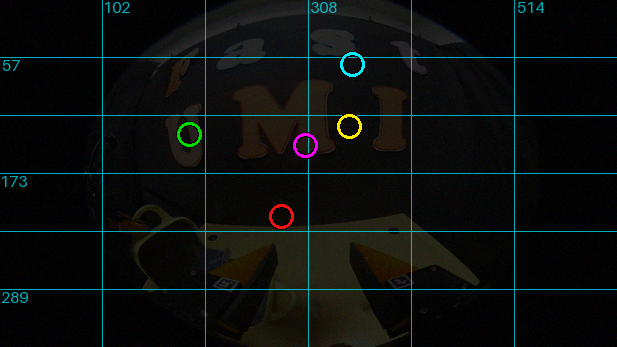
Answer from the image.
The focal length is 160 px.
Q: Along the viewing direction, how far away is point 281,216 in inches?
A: 26.5
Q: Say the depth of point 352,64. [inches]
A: 16.1
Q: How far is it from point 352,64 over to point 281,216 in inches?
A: 30.7
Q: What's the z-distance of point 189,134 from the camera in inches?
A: 19.5
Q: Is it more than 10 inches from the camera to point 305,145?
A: yes
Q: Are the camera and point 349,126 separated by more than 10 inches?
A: yes
